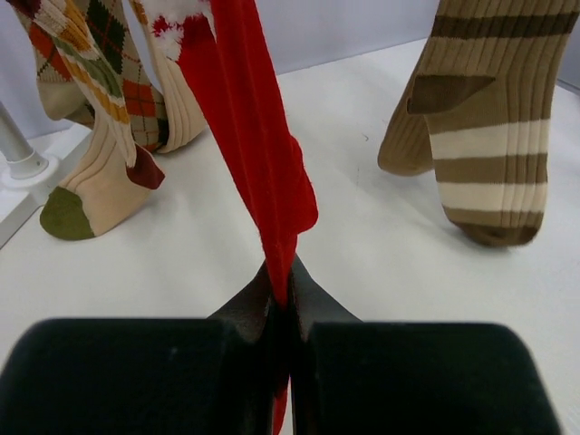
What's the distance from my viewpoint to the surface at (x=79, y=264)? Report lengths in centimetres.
Its depth is about 30.7 centimetres.
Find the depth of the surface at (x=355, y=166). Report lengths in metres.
The surface at (x=355, y=166) sits about 0.377 metres away.
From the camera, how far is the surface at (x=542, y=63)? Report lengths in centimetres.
That's 19.1 centimetres.
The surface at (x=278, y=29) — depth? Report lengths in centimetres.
Estimated at 52.0 centimetres.
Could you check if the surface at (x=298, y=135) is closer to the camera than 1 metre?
Yes.
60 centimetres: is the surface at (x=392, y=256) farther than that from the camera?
No.
